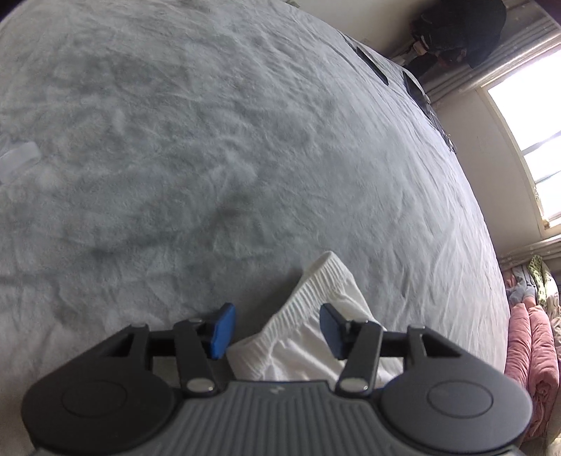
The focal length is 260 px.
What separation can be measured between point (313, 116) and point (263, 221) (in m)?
0.19

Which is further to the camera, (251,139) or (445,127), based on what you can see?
(445,127)

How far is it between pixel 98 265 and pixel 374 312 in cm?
24.6

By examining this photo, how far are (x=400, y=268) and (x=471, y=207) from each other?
878mm

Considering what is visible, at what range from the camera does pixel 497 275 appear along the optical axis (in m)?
0.95

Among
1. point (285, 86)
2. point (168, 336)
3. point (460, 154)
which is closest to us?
point (168, 336)

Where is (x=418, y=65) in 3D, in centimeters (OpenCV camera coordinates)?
(120.9, -154.2, 157.9)

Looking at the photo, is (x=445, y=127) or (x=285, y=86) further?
(x=445, y=127)

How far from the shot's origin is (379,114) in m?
0.47

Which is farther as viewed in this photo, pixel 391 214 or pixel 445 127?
pixel 445 127

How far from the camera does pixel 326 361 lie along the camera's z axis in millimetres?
163

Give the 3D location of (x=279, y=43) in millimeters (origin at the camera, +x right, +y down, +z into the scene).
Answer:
(5, -332, 334)

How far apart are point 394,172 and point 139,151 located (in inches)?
15.26

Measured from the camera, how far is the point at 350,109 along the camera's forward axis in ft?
1.25

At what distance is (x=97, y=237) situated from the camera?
5.08 inches

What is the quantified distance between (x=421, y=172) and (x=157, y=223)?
1.839 feet

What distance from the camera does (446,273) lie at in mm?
421

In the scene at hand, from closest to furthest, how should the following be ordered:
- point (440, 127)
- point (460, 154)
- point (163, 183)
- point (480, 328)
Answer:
point (163, 183) < point (480, 328) < point (440, 127) < point (460, 154)

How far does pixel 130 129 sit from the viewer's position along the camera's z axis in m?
0.16

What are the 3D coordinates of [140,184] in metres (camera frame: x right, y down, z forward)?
(-0.090, -0.041, 0.154)

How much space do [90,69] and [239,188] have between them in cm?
18.2

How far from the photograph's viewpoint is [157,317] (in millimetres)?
137

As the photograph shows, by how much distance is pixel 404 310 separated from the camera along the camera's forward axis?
0.29 m
